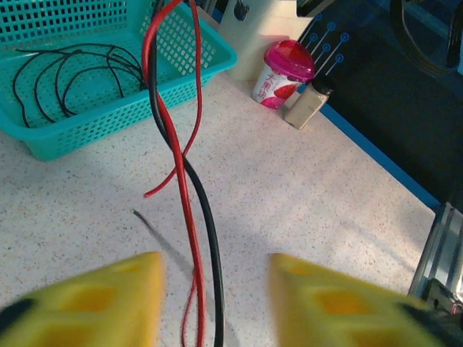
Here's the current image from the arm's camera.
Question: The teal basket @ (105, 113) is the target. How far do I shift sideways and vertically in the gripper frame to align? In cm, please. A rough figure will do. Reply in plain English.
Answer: To line the gripper up with the teal basket @ (105, 113) in its own frame, it should move 12 cm to the left and 4 cm down.

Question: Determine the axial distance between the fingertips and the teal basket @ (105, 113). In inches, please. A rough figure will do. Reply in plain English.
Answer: The fingertips would draw level with the teal basket @ (105, 113) after a forward move of 10 in.

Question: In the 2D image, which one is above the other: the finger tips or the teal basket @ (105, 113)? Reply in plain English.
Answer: In the 2D image, the teal basket @ (105, 113) is above the finger tips.

